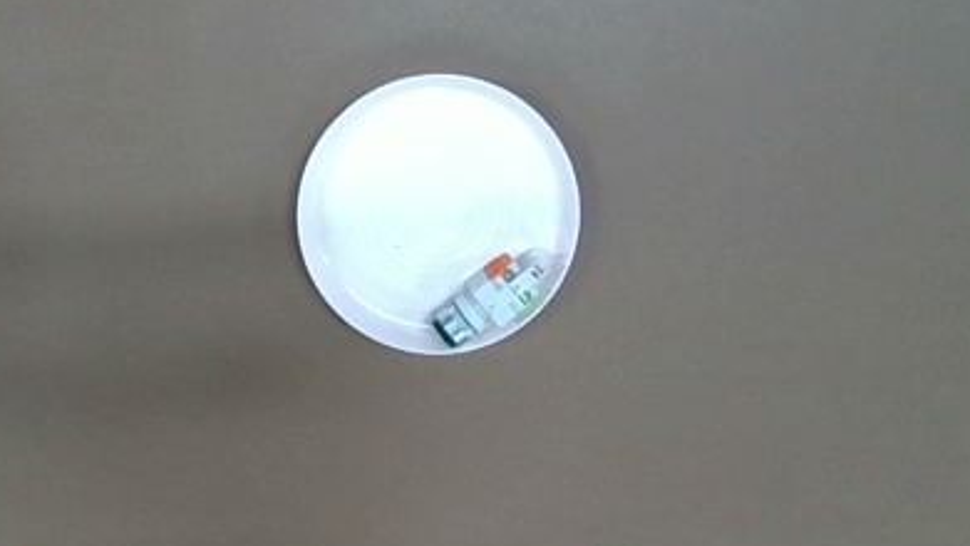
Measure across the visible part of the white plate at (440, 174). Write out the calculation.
Real span: about 18.3 cm
Edges: (298, 214), (579, 214)
Apparent span = 579 - 298 = 281 px
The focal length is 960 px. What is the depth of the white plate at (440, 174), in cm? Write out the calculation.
Depth = focal length * real span / apparent span = 960 * 18.3 / 281 = 62.5 cm
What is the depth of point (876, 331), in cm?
65.3
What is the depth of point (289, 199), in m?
0.641
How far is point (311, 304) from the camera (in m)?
0.652
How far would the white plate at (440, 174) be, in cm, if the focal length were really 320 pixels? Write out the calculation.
Depth = focal length * real span / apparent span = 320 * 18.3 / 281 = 20.8 cm
